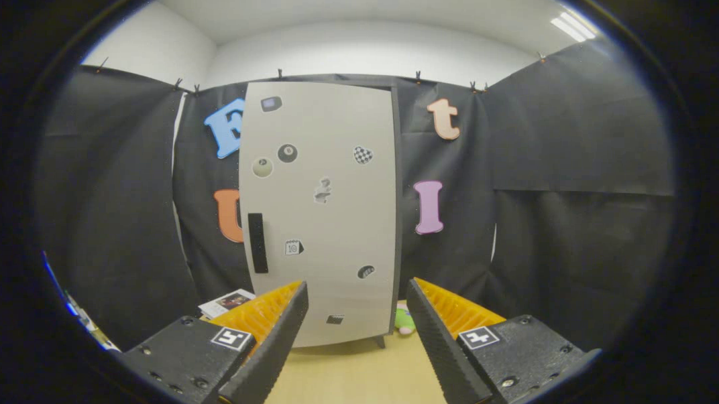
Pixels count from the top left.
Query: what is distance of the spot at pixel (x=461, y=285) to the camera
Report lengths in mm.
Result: About 1124 millimetres
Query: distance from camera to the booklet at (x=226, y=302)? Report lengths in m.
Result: About 0.668 metres
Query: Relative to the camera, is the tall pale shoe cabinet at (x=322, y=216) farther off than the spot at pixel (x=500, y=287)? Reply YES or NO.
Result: NO
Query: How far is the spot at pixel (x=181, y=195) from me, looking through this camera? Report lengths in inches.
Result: About 34.3 inches
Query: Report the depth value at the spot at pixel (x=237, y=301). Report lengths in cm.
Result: About 70.0 centimetres
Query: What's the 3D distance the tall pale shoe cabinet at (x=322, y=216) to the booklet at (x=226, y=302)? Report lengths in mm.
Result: About 672 millimetres
